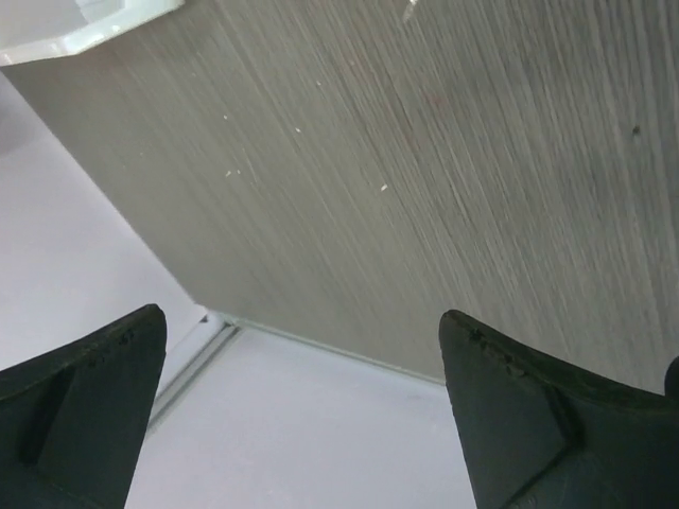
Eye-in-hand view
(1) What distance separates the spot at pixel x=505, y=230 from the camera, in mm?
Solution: 263 mm
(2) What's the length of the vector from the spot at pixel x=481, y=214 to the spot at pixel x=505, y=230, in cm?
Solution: 1.6 cm
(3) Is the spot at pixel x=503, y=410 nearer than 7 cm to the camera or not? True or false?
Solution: false
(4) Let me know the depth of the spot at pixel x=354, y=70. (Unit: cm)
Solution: 24.4 cm
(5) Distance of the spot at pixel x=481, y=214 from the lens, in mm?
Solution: 265 mm
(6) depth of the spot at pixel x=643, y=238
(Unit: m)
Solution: 0.219 m
